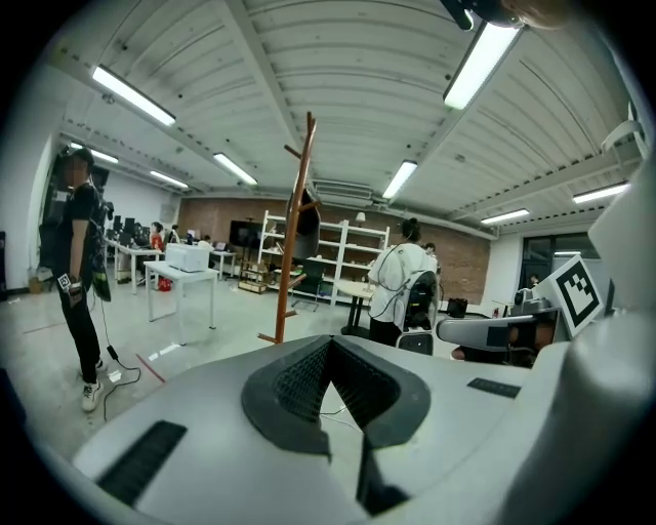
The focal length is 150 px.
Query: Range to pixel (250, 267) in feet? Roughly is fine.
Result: 13 feet
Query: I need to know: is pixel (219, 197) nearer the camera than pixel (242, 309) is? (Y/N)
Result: N
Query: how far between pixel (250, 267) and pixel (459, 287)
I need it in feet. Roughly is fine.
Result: 19 feet
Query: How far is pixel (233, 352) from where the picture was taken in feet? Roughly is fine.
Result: 4 feet
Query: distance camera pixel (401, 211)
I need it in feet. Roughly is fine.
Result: 12 feet
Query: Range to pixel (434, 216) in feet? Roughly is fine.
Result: 12 feet
